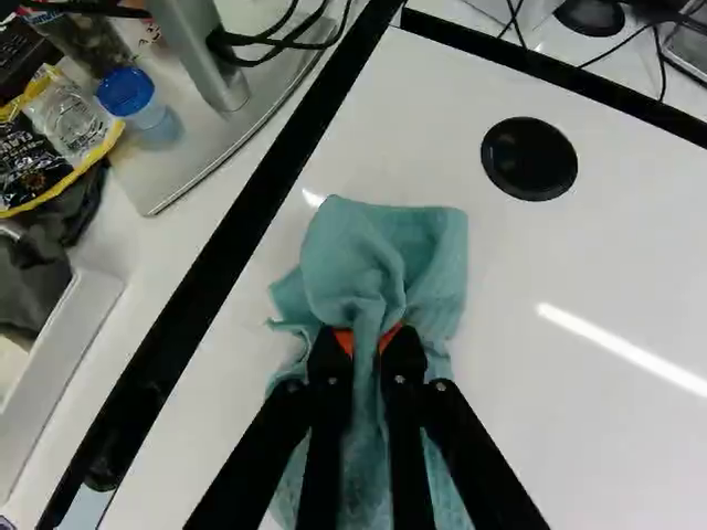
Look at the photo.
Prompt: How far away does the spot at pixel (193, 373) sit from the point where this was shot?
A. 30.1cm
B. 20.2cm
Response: B. 20.2cm

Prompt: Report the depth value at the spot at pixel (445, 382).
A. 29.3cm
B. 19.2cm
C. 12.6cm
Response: C. 12.6cm

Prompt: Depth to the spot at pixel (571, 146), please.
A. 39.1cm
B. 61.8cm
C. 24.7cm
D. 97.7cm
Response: C. 24.7cm

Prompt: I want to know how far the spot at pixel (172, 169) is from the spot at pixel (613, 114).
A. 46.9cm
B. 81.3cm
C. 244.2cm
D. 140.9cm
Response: A. 46.9cm

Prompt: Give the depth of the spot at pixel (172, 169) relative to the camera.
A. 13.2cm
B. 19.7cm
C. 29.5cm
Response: C. 29.5cm

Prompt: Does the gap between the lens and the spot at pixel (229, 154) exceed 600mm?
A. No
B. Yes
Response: A. No

